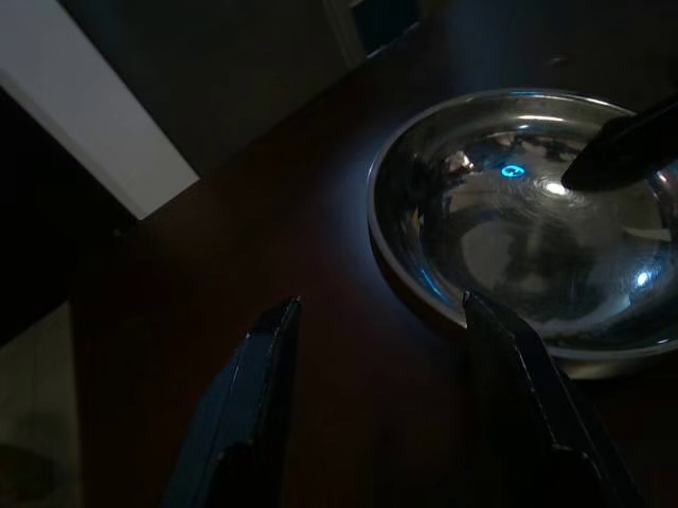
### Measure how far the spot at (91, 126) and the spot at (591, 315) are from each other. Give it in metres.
0.981

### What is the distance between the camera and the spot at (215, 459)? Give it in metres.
0.062

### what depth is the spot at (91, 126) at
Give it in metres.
0.886

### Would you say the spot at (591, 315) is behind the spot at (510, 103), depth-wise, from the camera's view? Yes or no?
no

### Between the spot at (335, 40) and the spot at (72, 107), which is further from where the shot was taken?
spot at (335, 40)

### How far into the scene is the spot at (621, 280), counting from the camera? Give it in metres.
0.202

